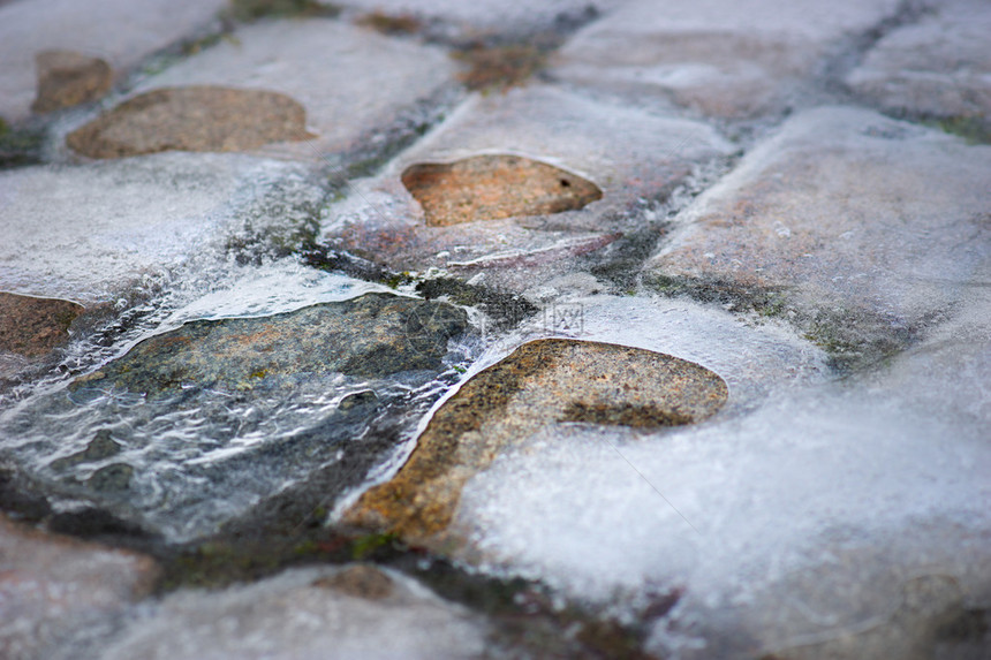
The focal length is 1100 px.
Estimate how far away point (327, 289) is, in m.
0.330
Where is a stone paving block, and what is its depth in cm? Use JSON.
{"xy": [534, 137], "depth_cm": 39.5}
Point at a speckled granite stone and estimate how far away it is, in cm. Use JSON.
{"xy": [290, 346], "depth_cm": 31.2}
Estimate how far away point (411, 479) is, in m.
0.278
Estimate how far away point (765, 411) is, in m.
0.286
